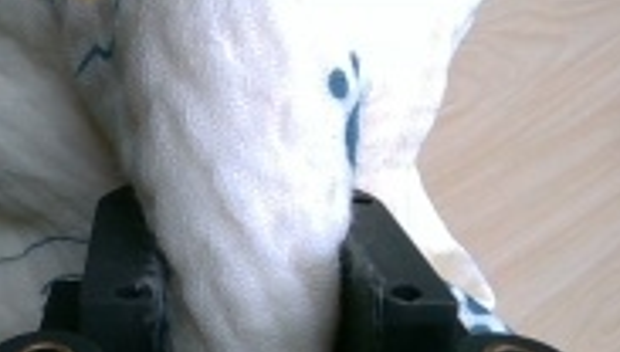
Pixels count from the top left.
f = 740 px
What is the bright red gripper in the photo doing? The gripper is black, not red.
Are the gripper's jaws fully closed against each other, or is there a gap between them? Open, with a gap between them
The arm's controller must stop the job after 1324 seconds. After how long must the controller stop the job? 1324 seconds
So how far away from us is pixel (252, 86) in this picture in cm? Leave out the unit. 8.2
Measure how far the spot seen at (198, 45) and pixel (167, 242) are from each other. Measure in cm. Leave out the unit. 2.3
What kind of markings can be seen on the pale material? It has scattered dark blue marks, including a dot and thin lines.
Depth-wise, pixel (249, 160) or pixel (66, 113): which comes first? pixel (249, 160)
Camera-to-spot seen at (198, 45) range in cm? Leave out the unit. 8.0
